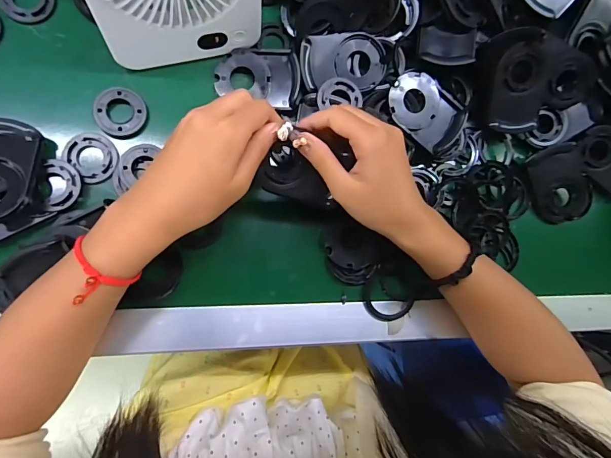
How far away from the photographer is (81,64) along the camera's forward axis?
34.3 cm

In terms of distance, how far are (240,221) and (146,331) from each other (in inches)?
4.95

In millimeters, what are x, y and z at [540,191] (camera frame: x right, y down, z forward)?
(256, -41, 409)

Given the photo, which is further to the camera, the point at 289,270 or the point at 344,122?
the point at 289,270

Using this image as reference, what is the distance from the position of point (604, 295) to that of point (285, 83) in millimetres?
420

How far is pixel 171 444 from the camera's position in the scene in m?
0.430

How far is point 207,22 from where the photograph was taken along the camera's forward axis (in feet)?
1.056

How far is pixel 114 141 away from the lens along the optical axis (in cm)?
33.7

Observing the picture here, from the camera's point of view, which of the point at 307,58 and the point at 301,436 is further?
the point at 301,436

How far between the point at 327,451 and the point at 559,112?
45.9 cm

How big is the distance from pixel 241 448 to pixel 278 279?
0.206 m

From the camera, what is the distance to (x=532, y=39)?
367 millimetres

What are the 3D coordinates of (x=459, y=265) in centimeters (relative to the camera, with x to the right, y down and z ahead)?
(12.8, 3.0, 31.2)

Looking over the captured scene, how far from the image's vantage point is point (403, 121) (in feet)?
1.191

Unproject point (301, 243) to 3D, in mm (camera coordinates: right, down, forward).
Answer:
(-4, 14, 361)

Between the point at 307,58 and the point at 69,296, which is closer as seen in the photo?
the point at 69,296

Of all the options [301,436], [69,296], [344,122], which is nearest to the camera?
[69,296]

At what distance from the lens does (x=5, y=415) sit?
25.3cm

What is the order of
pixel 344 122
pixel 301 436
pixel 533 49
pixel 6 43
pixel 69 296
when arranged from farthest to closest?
pixel 301 436
pixel 533 49
pixel 6 43
pixel 344 122
pixel 69 296

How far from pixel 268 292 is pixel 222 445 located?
192 millimetres

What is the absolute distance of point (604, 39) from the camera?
38.8cm

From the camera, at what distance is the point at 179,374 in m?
0.462

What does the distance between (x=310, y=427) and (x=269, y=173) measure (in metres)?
0.323
